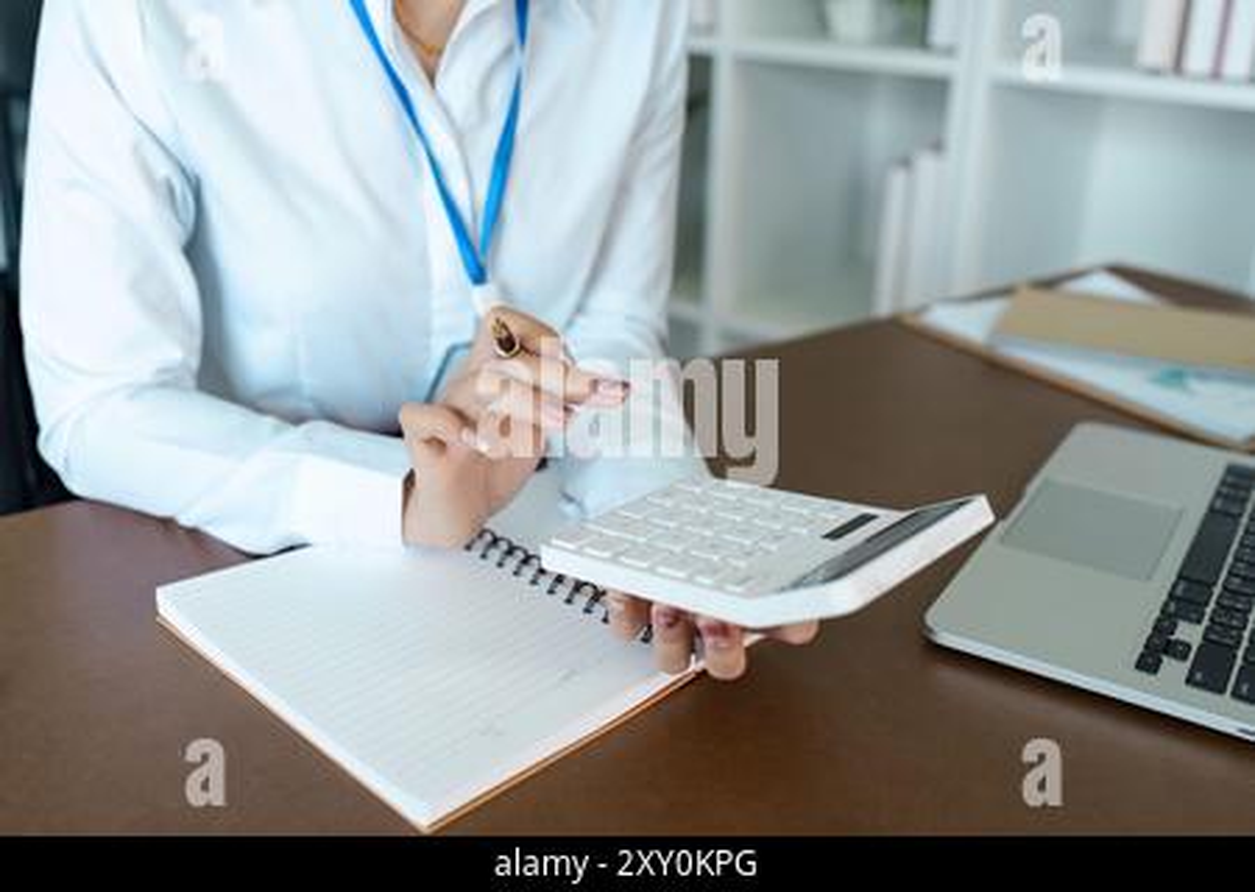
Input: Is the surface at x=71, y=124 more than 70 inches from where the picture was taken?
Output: No.
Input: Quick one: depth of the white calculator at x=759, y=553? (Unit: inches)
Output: About 27.0 inches.
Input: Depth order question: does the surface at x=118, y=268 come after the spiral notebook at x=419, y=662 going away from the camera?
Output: Yes.
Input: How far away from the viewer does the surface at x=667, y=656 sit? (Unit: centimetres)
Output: About 70.2 centimetres.
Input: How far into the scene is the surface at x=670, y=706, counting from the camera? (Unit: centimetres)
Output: About 70.1 centimetres.
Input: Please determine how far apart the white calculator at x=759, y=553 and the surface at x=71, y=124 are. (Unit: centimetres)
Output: About 37.7 centimetres.
